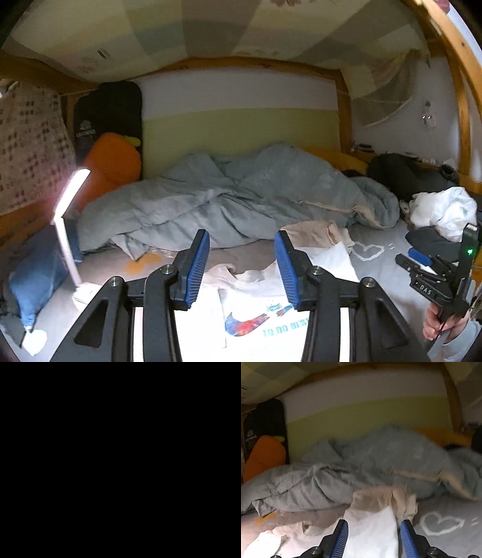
Query: I want to know how far the beige garment near (386, 499) is from the camera. Give it in centimeters.
Result: 43.2
Query: The beige garment near (386, 499) is how far from the grey duvet near (351, 473)? Give it in centimeters.
Result: 24.7
Query: Which is closest to the camera between the grey duvet near (351, 473) and the point at (327, 516)?
Result: point at (327, 516)
Query: Given the point at (308, 518) and the point at (380, 400), return the one closer to the camera.
Result: point at (308, 518)
